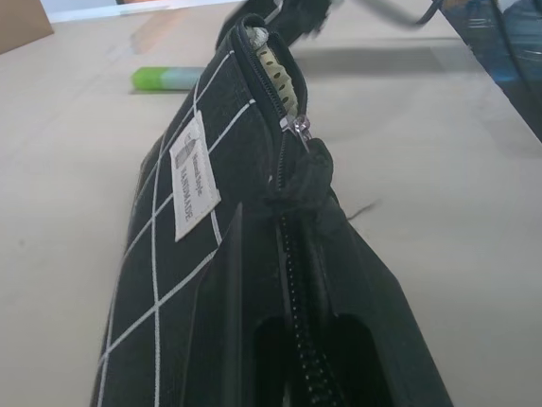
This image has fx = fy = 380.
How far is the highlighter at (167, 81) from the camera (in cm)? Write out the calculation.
Actual size: about 2.2 cm
Endpoints: (167, 67), (167, 90)
Apparent size = 90 - 67 = 23 px
Distance = focal length * actual size / apparent size = 380 * 2.2 / 23 = 36.3 cm
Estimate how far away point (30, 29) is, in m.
0.626
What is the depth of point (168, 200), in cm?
15.7
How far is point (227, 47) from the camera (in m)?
0.157
